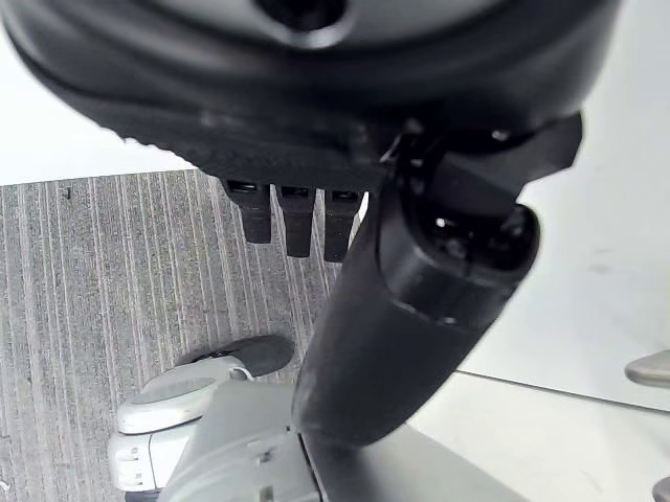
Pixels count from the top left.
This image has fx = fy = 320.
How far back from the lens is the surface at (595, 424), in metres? 0.194
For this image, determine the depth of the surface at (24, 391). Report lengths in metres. 0.527
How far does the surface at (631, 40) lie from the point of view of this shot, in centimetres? 13.1
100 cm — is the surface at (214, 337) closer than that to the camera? yes
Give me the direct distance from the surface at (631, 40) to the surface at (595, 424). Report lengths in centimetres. 20.6
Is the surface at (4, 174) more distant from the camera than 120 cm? no
